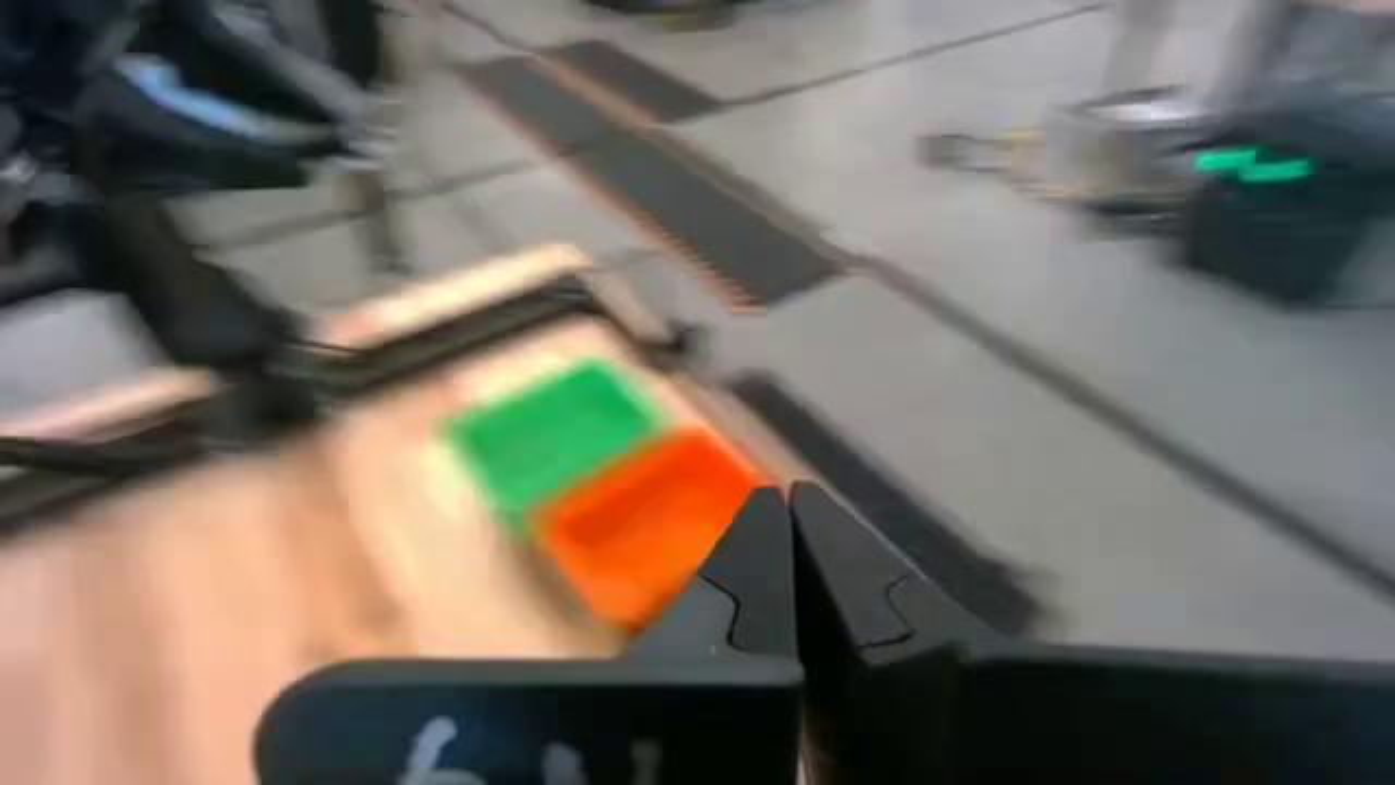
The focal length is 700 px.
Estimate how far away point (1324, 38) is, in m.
2.577
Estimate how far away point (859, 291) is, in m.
2.483
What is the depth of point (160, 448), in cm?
68.2
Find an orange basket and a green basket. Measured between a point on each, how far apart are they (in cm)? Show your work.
Orange basket: at (637, 524), depth ≈ 58.0 cm
Green basket: at (535, 443), depth ≈ 62.3 cm
Gap in the image plane ≈ 11.5 cm
Depth gap = 62.3 − 58.0 = 4.3 cm
Total distance = √(gap in the image plane² + depth gap²) = √(11.5² + 4.3²) = 12.3 cm
